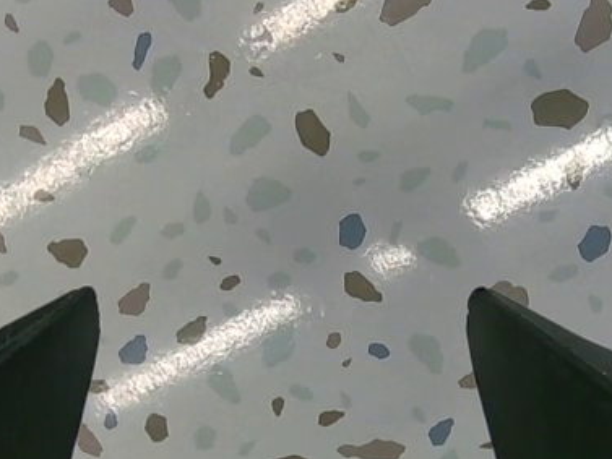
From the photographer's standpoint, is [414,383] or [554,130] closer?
[554,130]

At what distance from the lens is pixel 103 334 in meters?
0.306

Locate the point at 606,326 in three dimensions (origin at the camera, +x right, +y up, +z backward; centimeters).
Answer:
(12.8, -4.1, -27.4)

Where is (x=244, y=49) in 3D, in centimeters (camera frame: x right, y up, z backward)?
(-2.6, 7.4, -26.3)

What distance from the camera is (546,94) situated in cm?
25.3

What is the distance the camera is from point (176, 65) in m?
0.268

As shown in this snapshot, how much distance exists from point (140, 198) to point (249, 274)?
0.060 m

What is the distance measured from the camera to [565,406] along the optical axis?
0.328 ft

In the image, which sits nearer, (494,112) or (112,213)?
(494,112)

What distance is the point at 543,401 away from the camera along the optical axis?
10.8 cm

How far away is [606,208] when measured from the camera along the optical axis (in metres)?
0.261

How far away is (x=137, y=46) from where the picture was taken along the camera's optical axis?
268mm

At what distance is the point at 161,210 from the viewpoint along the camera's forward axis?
0.937ft

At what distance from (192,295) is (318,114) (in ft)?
0.334

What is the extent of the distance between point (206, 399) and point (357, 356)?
77 mm

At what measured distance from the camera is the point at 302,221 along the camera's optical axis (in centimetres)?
27.8

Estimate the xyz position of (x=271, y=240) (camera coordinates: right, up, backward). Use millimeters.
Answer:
(-15, -5, -283)

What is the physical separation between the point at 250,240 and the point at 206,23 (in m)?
0.094

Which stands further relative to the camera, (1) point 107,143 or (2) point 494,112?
(1) point 107,143

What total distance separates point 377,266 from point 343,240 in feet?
0.061

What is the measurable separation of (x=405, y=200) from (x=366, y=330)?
6.2 centimetres
